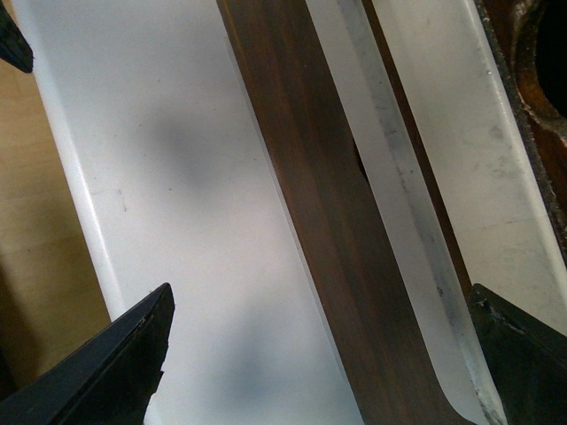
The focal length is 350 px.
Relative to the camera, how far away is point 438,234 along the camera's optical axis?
85 mm

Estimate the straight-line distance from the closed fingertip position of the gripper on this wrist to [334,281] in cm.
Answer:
12.2

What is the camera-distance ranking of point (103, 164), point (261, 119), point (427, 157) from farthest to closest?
1. point (261, 119)
2. point (103, 164)
3. point (427, 157)

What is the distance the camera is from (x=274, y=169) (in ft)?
0.827

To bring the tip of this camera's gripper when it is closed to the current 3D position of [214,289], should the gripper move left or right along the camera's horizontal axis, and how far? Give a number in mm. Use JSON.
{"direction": "left", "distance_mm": 52}

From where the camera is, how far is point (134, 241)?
0.706 feet

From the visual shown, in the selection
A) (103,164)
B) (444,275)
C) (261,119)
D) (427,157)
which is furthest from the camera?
(261,119)

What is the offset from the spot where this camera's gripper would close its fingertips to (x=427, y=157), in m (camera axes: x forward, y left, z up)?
(0.005, -0.035, 0.040)

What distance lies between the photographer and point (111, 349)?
0.072 meters

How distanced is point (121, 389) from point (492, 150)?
0.349 feet

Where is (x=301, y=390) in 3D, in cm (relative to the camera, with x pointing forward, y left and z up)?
(23.8, -1.2, -11.8)

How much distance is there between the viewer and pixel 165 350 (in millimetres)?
96

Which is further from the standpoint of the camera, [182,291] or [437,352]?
[182,291]

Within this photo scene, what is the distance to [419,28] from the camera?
9.5 cm

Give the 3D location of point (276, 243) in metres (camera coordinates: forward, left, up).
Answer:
(0.246, 0.005, -0.019)

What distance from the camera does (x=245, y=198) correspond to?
9.57 inches

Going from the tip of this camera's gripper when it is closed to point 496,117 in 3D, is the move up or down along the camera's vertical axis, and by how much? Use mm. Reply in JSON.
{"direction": "up", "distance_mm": 48}

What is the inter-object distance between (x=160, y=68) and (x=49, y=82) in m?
0.067

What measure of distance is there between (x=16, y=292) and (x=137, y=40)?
85.9 centimetres

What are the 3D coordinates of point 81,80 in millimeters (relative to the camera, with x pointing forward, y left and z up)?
(217, 126, 85)

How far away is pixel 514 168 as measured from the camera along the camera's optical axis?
90 millimetres

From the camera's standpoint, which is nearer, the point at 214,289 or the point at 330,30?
the point at 330,30

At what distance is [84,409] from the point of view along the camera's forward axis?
2.47 inches

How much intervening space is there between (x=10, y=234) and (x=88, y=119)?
2.735 feet

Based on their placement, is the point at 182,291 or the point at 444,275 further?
the point at 182,291

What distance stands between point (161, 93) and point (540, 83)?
211 millimetres

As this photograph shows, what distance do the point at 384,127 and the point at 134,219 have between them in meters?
0.178
